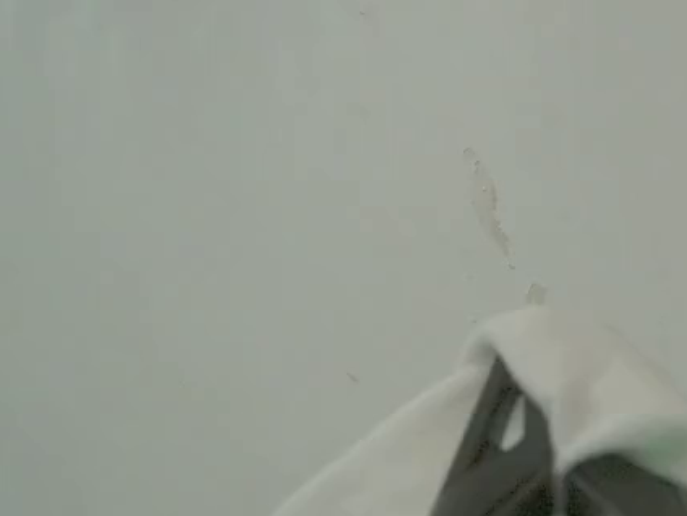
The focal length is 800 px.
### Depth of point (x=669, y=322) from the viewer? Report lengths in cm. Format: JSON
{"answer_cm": 49.8}

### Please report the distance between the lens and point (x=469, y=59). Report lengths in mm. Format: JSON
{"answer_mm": 619}

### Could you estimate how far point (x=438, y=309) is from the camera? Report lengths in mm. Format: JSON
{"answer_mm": 617}

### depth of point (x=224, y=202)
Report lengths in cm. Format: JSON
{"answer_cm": 58.8}

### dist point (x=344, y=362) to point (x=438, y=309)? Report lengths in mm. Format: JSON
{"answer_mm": 91}

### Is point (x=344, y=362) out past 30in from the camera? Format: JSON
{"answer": false}

